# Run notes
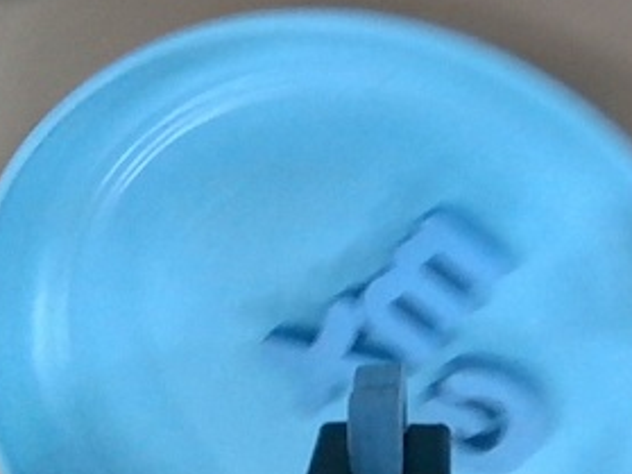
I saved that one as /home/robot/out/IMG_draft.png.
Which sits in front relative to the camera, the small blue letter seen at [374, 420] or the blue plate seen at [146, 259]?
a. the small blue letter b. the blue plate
a. the small blue letter
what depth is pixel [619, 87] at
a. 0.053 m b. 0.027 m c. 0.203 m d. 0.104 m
c. 0.203 m
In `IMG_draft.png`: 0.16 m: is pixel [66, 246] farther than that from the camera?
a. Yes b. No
a. Yes
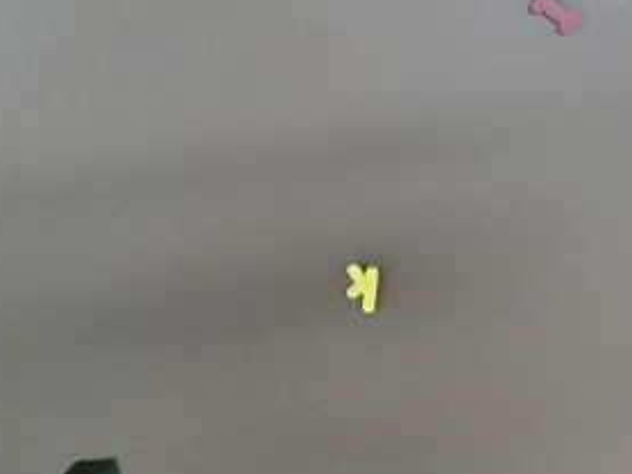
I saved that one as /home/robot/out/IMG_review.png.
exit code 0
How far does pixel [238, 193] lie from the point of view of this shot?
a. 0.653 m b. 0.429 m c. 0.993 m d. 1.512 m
a. 0.653 m
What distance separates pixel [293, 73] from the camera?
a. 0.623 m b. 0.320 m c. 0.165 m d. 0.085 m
a. 0.623 m
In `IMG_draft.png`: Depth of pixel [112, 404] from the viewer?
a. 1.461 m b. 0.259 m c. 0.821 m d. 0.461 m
b. 0.259 m
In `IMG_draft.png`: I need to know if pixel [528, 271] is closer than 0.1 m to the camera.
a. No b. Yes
a. No
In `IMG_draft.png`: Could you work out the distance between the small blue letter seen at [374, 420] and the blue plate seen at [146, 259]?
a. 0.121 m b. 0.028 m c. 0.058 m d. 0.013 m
a. 0.121 m
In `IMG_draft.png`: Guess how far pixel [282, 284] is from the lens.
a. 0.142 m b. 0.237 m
b. 0.237 m
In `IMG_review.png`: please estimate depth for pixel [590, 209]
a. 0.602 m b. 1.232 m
a. 0.602 m
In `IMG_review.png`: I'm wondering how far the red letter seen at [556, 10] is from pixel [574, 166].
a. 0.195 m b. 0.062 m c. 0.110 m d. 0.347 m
c. 0.110 m
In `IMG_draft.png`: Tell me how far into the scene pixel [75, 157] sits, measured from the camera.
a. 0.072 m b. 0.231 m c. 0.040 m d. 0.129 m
b. 0.231 m
